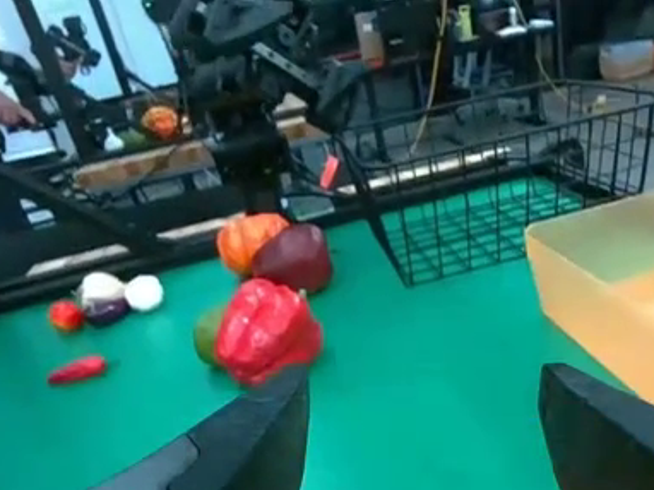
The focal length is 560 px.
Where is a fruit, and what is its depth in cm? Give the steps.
Pixel: (249, 232)
Endpoints: (225, 265), (265, 214)
Size in the image = √((265 − 225)² + (265 − 214)²) = 65 px
Real size ≈ 6.9 cm
Distance = focal length × real size / size in the image = 560 × 6.9 / 65 = 59.4 cm
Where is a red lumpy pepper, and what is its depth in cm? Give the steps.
Pixel: (269, 333)
Endpoints: (216, 347), (311, 308)
Size in the image = √((311 − 216)² + (347 − 308)²) = 103 px
Real size ≈ 7.3 cm
Distance = focal length × real size / size in the image = 560 × 7.3 / 103 = 39.7 cm
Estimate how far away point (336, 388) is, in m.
0.397
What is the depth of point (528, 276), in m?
0.494
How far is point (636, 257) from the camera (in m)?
0.447
